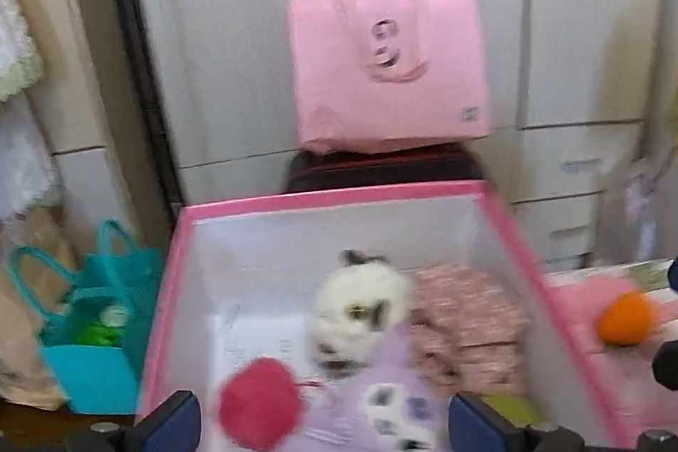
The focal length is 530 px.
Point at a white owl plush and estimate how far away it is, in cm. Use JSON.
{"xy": [366, 295], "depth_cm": 33.2}
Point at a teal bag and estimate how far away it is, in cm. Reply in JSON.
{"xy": [114, 289], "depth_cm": 91.7}
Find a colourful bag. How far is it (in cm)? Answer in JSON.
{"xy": [390, 71], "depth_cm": 80.9}
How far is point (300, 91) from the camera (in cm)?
81.2
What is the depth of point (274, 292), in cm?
39.5
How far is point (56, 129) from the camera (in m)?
1.01
